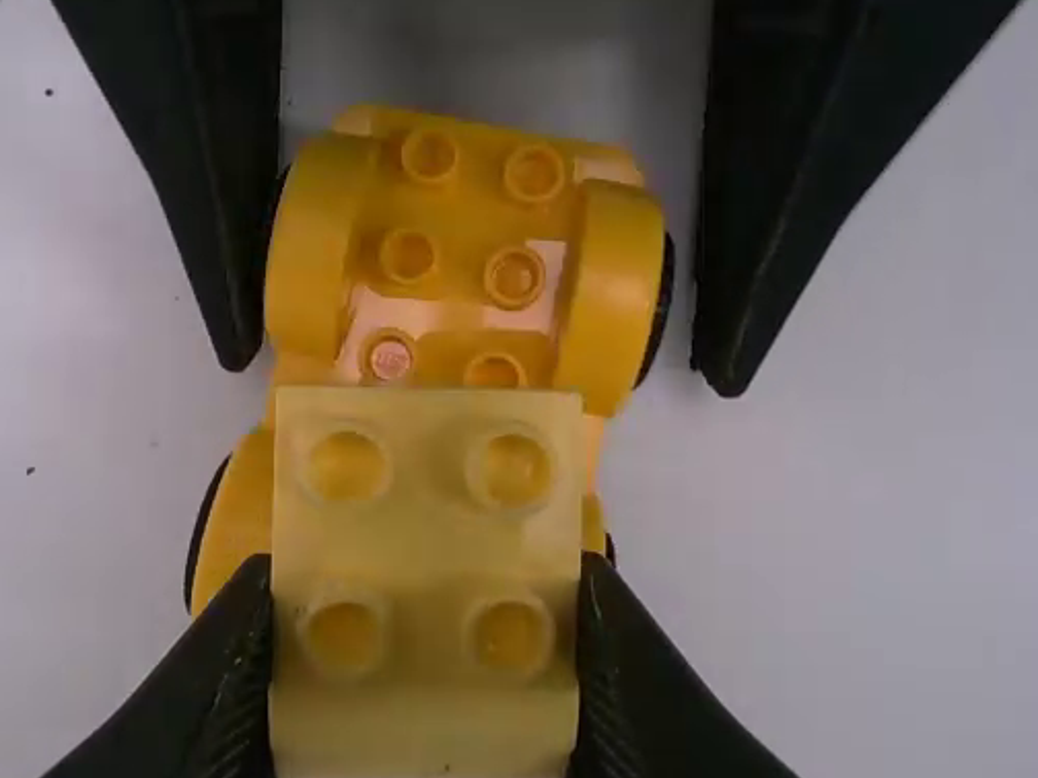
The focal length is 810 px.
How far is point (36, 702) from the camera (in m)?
0.140
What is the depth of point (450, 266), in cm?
11.6
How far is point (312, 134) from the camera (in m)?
0.150
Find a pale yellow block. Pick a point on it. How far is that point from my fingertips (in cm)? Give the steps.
Where the fingertips would meet: pixel (411, 602), depth ≈ 9.5 cm
Pale yellow block: pixel (427, 503), depth ≈ 8.3 cm
Ahead = object depth - fingertip depth = 8.3 - 9.5 = -1.2 cm
Right of the fingertips ≈ 0.2 cm
Down from the fingertips ≈ -1.4 cm
Total distance = √(ahead² + right² + down²) = √((-1.2)² + 0.2² + (-1.4)²) = 1.9 cm
